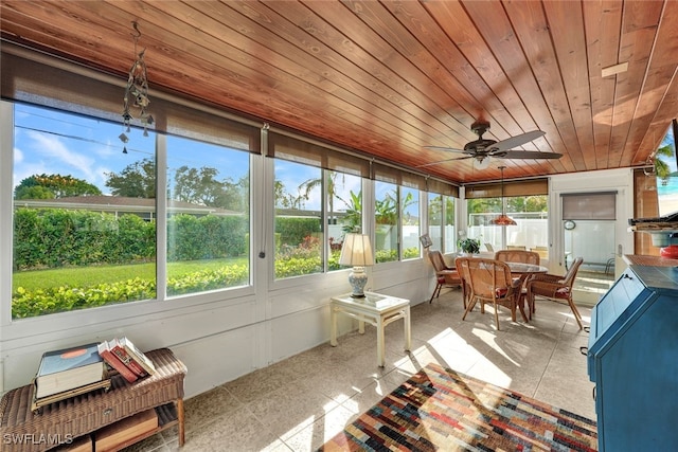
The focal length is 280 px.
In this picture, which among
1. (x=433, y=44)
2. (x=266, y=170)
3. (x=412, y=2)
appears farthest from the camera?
(x=266, y=170)

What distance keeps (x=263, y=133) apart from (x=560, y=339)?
4.04 meters

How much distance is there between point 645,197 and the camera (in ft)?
14.3

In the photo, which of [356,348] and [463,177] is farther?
[463,177]

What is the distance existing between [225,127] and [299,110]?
640 mm

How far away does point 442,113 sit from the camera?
2436mm

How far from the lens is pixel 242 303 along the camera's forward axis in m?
2.55

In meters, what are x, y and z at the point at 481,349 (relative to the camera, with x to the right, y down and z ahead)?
(1.53, 1.33, 3.03)

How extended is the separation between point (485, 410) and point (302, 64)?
2.66 meters

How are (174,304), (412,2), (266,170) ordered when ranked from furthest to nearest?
(266,170) → (174,304) → (412,2)

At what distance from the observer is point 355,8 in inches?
50.0

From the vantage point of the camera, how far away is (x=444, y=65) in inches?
67.4

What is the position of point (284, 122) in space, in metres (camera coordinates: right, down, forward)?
(-0.52, -0.99, 2.69)

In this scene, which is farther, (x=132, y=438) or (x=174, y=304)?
(x=174, y=304)

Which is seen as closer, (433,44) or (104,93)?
(433,44)

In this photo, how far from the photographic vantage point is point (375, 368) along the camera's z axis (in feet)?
8.63

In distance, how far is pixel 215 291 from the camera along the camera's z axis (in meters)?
2.42

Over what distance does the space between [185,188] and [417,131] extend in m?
2.26

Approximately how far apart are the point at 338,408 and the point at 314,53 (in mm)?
2366

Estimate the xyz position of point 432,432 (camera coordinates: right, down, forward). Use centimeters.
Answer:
(61, 134, 182)

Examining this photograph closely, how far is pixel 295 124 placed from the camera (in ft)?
9.00

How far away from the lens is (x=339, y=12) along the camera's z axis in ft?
4.24

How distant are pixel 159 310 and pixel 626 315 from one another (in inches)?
108
